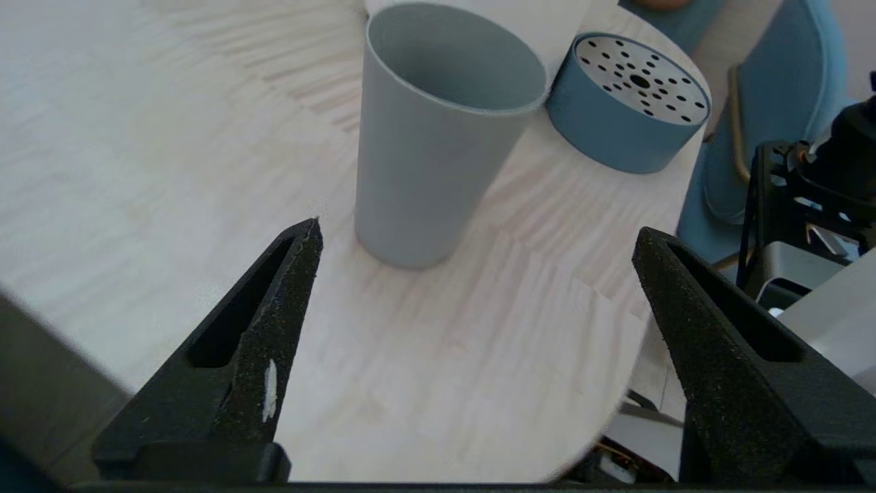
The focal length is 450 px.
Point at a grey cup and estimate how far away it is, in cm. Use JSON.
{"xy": [454, 77], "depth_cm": 23.3}
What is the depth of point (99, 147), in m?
0.258
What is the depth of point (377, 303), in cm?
24.1
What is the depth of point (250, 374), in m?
0.084
